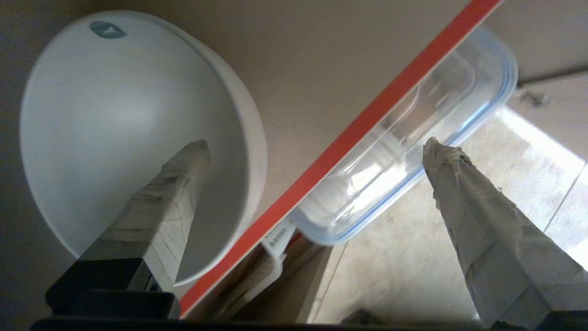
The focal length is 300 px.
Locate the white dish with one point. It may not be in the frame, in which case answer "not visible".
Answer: <133, 138>
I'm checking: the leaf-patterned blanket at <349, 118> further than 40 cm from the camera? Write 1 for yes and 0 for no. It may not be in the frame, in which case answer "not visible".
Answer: not visible
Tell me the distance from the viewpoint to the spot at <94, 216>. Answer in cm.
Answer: About 15.1 cm from the camera.
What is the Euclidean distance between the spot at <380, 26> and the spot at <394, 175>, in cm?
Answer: Somewhere around 22.7 cm.
